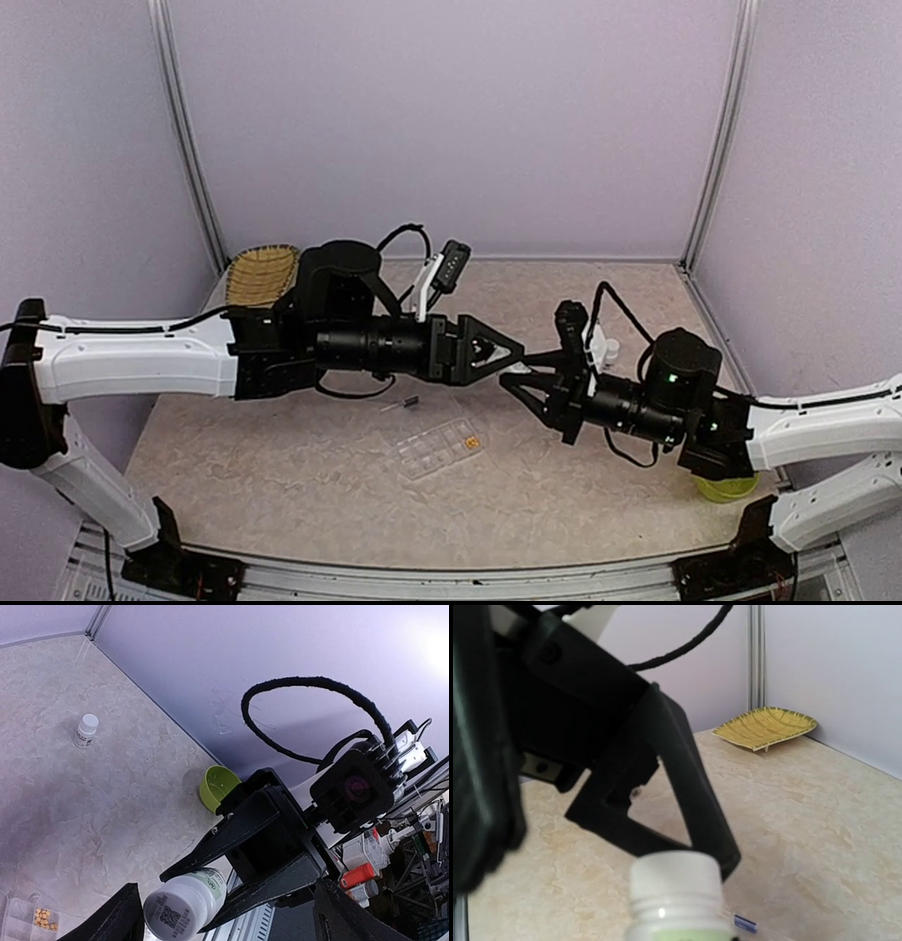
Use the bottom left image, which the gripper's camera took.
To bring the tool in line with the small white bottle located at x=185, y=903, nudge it left.
